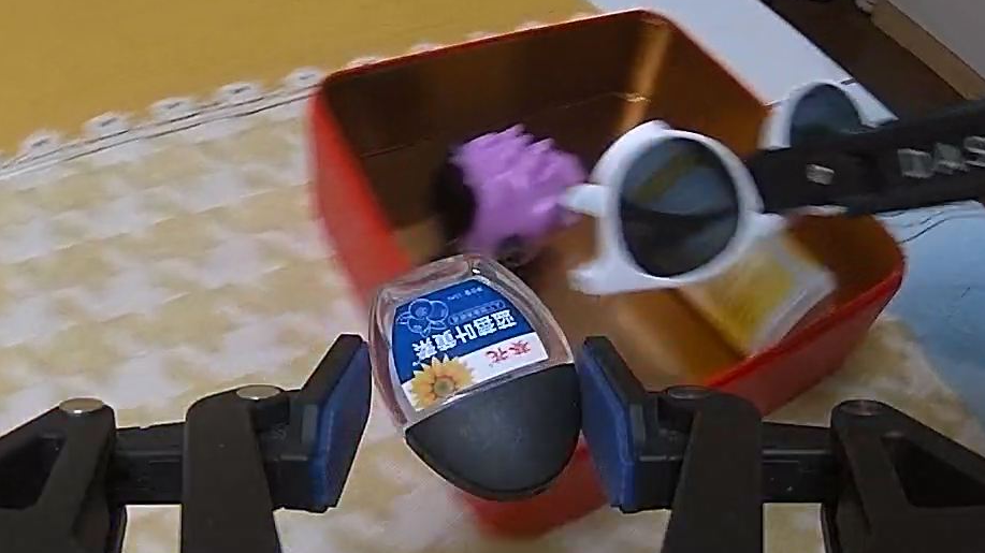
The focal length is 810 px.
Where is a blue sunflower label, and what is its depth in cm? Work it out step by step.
Location: (459, 336)
Endpoints: (394, 364), (521, 313)
Apparent size = sqrt((521 - 394)^2 + (364 - 313)^2) = 137 px
Physical size: about 2.6 cm
Distance = focal length * physical size / apparent size = 810 * 2.6 / 137 = 15.4 cm
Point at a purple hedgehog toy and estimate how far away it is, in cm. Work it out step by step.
Location: (501, 186)
Endpoints: (445, 165), (565, 225)
Apparent size = sqrt((565 - 445)^2 + (225 - 165)^2) = 134 px
Physical size: about 5.3 cm
Distance = focal length * physical size / apparent size = 810 * 5.3 / 134 = 32.0 cm
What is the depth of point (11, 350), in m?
0.278
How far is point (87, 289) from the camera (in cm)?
30.5
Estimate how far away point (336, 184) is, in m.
0.298
